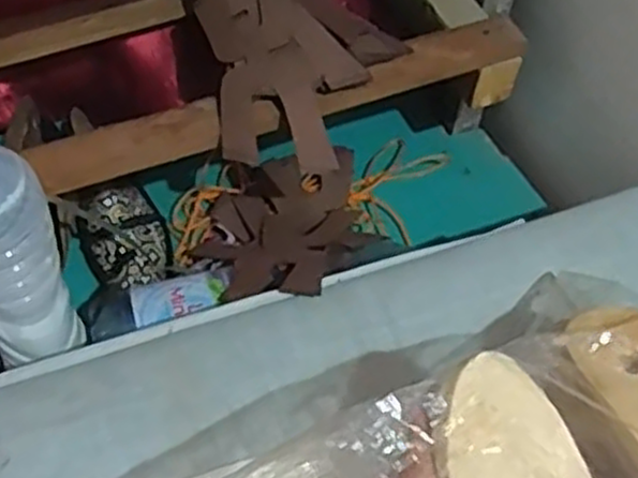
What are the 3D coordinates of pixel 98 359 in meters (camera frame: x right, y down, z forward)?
(-0.161, 0.088, 0.576)

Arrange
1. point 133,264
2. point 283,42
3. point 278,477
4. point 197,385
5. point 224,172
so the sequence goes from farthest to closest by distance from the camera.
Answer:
point 224,172
point 133,264
point 283,42
point 197,385
point 278,477

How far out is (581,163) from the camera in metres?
0.818

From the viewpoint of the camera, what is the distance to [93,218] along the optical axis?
750 millimetres

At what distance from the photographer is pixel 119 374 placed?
56.4 cm

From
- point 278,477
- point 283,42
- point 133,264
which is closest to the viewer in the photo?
point 278,477

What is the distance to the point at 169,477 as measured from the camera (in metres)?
0.529

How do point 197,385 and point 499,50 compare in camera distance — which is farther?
point 499,50

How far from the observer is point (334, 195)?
32.46 inches

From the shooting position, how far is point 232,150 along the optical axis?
64.3 cm

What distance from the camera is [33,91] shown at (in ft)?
2.696

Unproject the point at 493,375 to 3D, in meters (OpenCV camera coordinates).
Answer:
(0.090, 0.070, 0.439)

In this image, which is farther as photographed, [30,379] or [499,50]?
[499,50]

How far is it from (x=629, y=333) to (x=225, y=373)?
0.260m

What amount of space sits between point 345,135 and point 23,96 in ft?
1.165

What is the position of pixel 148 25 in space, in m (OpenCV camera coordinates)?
(-0.162, -0.204, 0.737)

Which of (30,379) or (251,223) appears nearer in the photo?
(30,379)

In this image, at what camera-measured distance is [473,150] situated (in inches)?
35.37

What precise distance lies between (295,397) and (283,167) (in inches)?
13.40

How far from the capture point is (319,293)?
61.3 centimetres

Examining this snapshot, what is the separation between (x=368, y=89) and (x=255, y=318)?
22.2 cm

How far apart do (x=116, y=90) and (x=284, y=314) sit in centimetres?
36.3

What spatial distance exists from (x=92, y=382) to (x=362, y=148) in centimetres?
43.3
